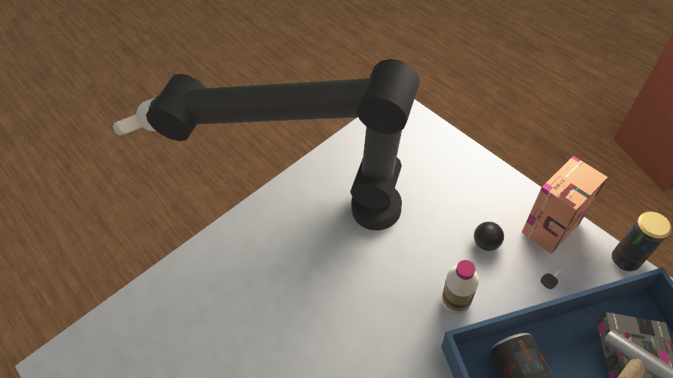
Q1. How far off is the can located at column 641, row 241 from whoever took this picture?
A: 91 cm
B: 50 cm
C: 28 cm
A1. A

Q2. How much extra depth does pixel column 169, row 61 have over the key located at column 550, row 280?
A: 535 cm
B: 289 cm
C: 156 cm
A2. C

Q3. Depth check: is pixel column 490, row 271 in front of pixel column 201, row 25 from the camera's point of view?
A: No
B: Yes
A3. B

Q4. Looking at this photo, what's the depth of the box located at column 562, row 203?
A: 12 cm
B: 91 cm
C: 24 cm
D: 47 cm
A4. B

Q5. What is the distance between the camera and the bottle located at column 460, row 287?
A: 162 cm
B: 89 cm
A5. B

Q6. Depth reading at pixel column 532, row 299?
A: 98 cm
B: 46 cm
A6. A

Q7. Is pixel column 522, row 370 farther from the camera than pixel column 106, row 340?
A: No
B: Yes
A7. A

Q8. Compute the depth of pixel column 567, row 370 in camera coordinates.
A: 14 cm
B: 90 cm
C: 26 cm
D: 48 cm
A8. B

